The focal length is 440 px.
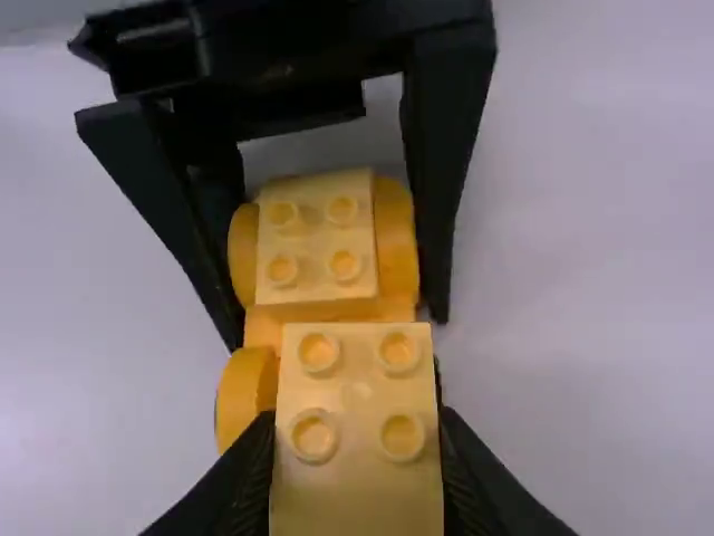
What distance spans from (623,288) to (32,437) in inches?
8.11

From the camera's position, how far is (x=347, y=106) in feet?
0.48

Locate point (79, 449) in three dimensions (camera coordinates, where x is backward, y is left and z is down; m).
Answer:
(-0.145, 0.094, 0.059)

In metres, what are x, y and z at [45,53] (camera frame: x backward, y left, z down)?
(-0.225, 0.163, -0.114)

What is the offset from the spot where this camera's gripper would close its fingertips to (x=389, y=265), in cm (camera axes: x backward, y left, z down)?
(-2.5, -0.8, -3.7)

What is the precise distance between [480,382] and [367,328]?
6.3 cm

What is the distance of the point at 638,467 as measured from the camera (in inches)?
4.90

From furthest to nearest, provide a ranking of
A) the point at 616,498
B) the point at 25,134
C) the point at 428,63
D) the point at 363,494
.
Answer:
1. the point at 25,134
2. the point at 616,498
3. the point at 428,63
4. the point at 363,494

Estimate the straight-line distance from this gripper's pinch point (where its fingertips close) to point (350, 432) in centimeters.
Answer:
1.3

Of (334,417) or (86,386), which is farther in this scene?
(86,386)

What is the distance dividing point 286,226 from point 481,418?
8.3 cm

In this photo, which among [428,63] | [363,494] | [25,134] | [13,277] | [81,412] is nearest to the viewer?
[363,494]

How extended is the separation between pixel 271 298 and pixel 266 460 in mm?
45

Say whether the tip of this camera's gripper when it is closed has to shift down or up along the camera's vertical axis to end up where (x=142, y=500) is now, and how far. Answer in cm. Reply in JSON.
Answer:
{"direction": "down", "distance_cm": 3.7}

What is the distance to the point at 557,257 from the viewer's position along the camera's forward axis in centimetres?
15.1

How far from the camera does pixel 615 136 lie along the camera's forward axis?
16.6 centimetres

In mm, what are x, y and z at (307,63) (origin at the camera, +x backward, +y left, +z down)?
(-105, 12, -50)

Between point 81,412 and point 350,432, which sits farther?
point 81,412

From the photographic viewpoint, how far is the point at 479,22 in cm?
9.7

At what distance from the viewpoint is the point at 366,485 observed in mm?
79

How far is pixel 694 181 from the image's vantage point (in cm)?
15.5

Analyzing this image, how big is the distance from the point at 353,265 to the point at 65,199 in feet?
0.48

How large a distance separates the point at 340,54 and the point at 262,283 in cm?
6.0

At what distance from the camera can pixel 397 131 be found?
0.18 m

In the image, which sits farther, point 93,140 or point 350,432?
point 93,140

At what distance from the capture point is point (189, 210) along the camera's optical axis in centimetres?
11.5

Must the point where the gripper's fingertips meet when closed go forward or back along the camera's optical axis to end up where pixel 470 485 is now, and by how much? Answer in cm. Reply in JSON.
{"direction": "back", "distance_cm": 2.7}
